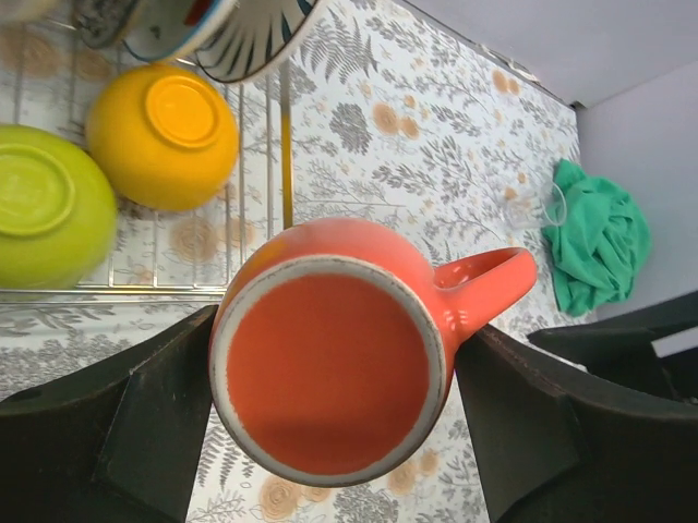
(1) Across, is the orange mug near [340, 331] bigger than 10 cm? (yes/no)
Solution: no
(2) How far from the camera would you say the rack near [142, 271] is? I need it in centimeters. No need to be exact.
Solution: 34
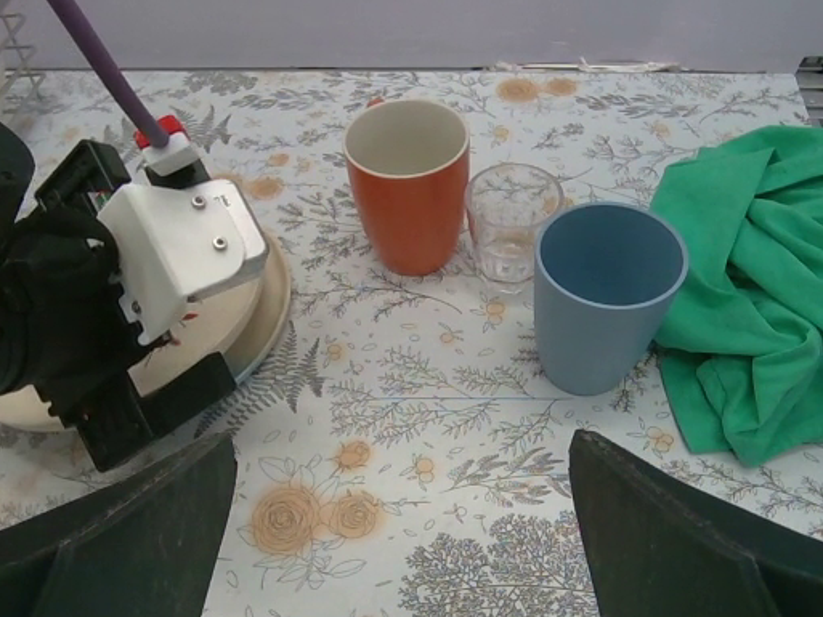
(3) How far from the camera would you say the orange mug near [408, 146] is? I need it in centimeters. No need to be exact.
Solution: 44
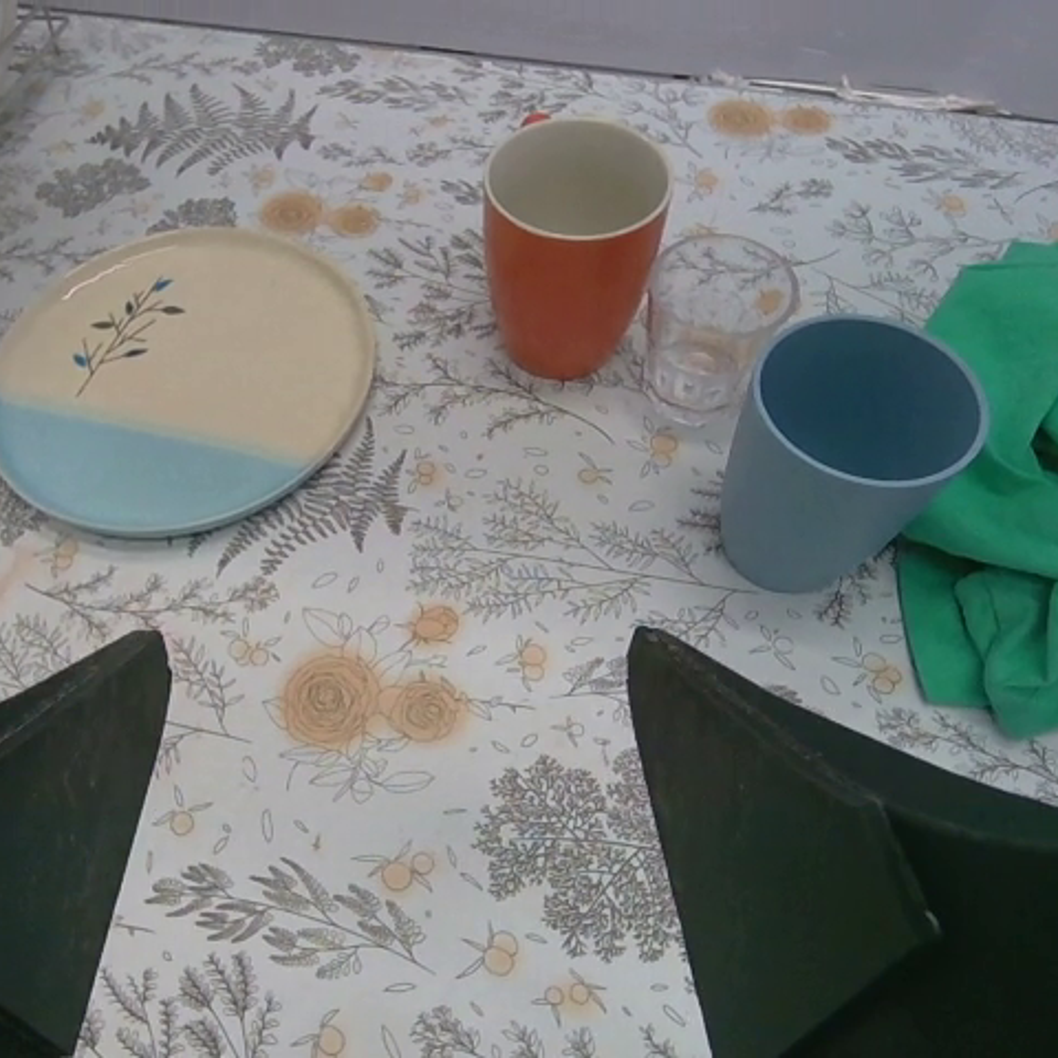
(4) How far from the camera would you say the green cloth near [1003, 567] is? I need it in centimeters. No need to be exact.
Solution: 33
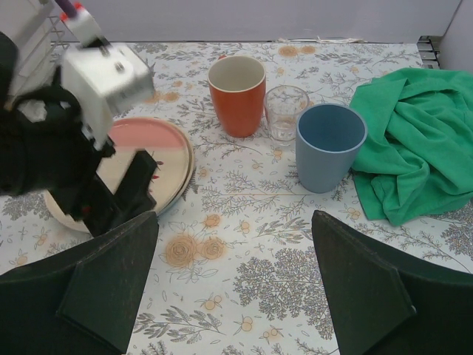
(5) How far from the camera would you say the green cloth near [412, 164] is? I need it in centimeters. No need to be exact.
Solution: 34
